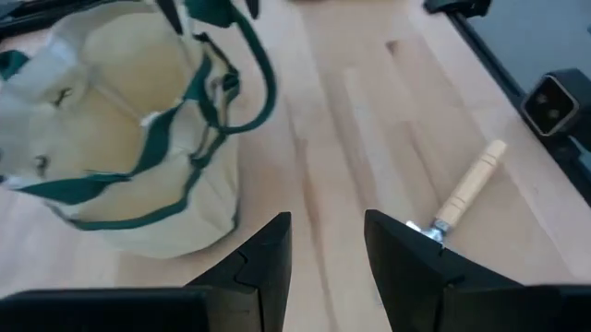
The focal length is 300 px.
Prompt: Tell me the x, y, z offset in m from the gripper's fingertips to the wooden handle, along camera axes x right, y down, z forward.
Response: 0.151, -0.012, 0.157

